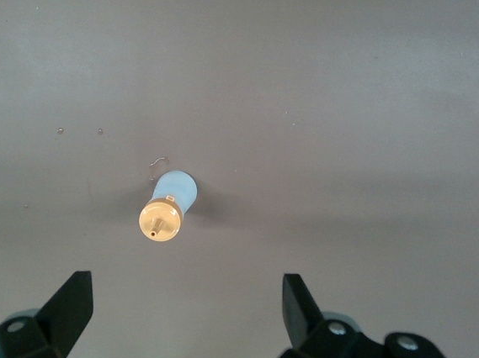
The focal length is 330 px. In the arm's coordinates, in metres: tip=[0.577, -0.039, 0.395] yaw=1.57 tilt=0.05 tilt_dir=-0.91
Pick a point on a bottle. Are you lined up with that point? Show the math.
Bottle: at (174, 193)
Where the gripper would land: (212, 162)
Error right in the picture ~ -0.050 m
Error up in the picture ~ -0.027 m
Picture right, in the arm's axes = (cos(yaw), sin(yaw)) = (cos(1.57), sin(1.57)) = (0.001, 1.000)
Picture up, in the arm's axes = (-sin(yaw), cos(yaw)) = (-1.000, 0.001)
Move = error right * picture right + error up * picture up = -0.050 * (0.001, 1.000) + (-0.027) * (-1.000, 0.001) = (0.027, -0.050) m
Goal = tip + move = (0.577, -0.039) + (0.027, -0.050) = (0.604, -0.089) m
Length of the move = sqrt(0.027**2 + (-0.050)**2) = 0.057 m
Lined up (within 0.02 m)? 0.057 >= 0.02, so no
